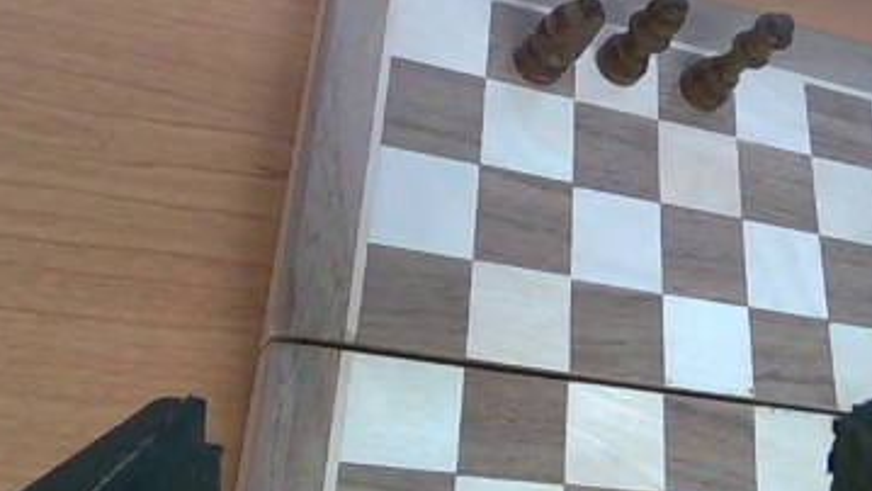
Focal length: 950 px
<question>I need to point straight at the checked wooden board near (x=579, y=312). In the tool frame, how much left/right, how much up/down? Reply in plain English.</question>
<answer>The in-plane displacement from the gripper axis to the checked wooden board near (x=579, y=312) amounts to 16 mm to the right and 98 mm down.</answer>
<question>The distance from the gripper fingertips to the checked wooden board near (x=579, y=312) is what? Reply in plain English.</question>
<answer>The checked wooden board near (x=579, y=312) is 186 mm away.</answer>
